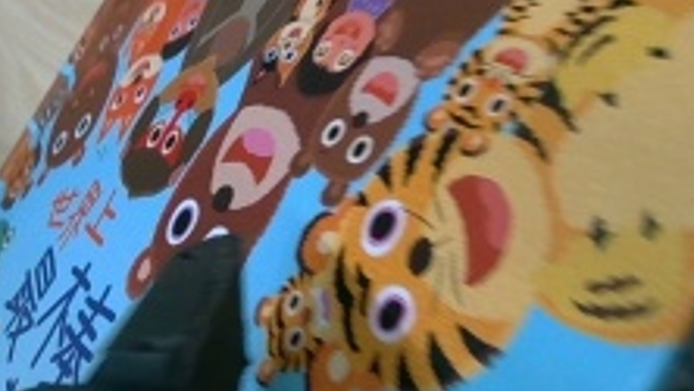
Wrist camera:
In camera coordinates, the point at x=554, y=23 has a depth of 9.6 cm.
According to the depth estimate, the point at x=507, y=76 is 9.7 cm from the camera.
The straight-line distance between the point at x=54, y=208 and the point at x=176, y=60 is 6.5 cm.
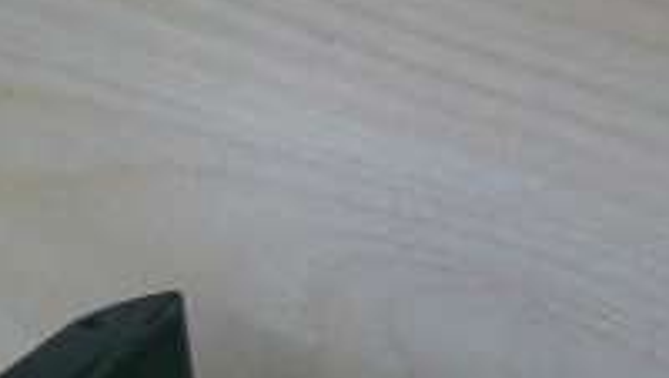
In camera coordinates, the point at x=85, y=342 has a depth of 7.3 cm.
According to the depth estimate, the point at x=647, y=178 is 10.9 cm from the camera.
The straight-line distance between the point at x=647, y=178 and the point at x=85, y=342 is 8.2 cm.
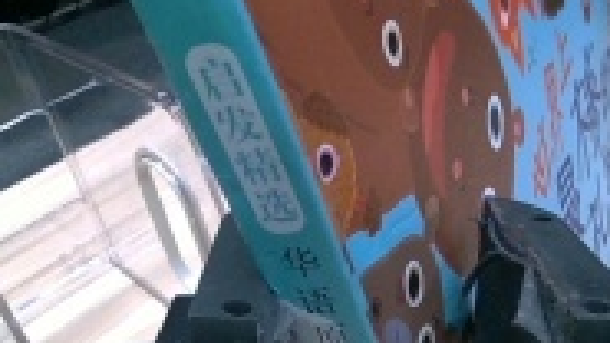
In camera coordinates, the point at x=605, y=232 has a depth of 23.4 cm.
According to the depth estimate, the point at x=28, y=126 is 184.6 cm from the camera.
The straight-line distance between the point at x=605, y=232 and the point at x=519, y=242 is 15.7 cm.
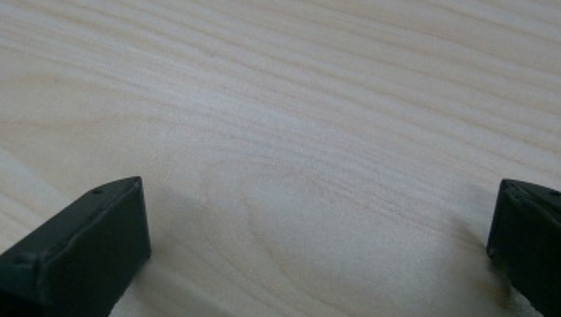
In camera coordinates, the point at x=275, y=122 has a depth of 11.6 cm.
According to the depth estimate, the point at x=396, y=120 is 11.6 cm from the camera.
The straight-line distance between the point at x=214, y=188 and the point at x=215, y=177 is 0.4 cm.
